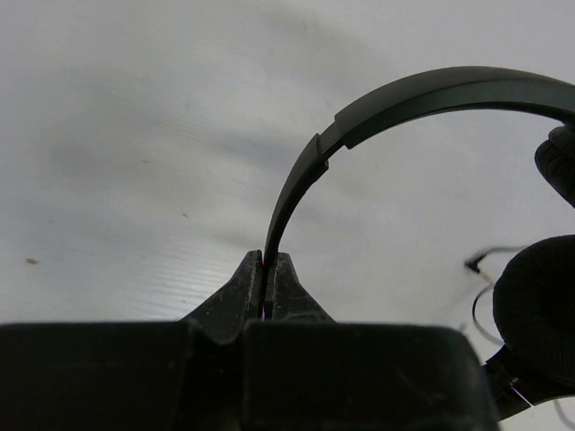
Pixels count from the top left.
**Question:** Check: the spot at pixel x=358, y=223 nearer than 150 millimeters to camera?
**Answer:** No

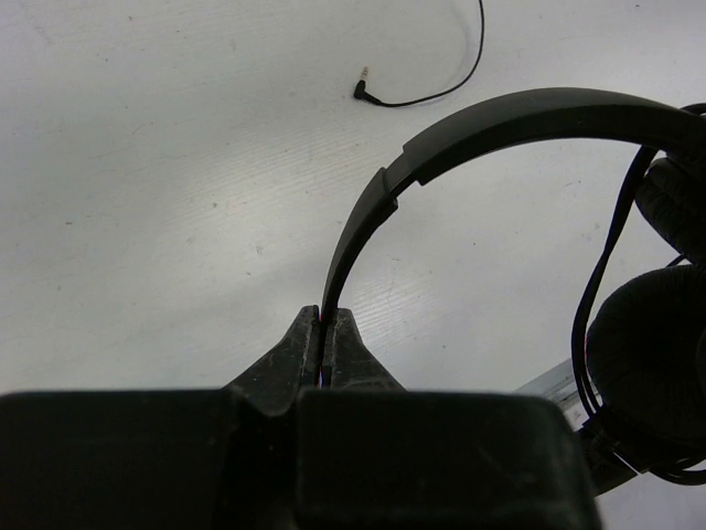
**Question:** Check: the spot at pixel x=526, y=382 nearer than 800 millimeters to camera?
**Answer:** Yes

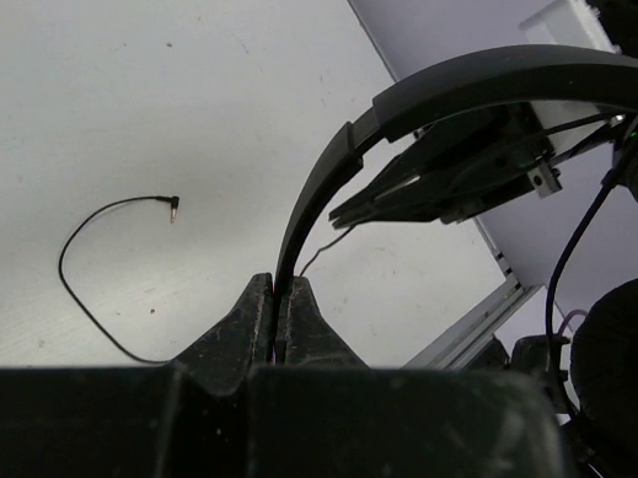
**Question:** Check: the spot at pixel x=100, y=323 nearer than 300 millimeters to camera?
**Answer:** No

